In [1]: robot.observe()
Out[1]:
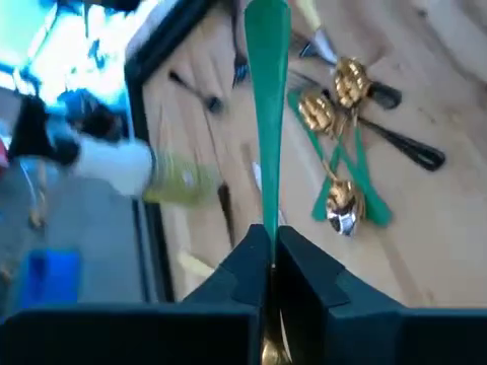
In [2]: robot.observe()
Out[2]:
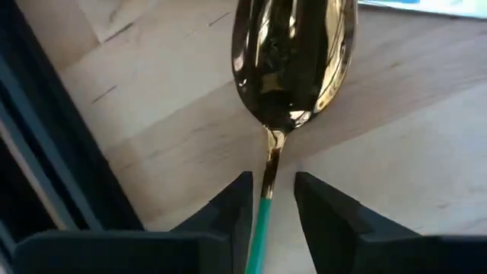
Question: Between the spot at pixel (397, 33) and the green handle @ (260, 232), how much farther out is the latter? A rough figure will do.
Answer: 2 cm

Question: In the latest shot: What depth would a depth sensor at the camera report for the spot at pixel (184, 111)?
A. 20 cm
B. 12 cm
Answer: B

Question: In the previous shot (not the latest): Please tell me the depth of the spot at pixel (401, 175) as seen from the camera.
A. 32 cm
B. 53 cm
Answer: A

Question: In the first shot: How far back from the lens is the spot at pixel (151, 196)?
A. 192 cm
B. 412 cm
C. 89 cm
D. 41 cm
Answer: D

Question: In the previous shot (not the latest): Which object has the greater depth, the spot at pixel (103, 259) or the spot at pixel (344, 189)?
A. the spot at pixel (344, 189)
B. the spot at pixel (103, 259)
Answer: B

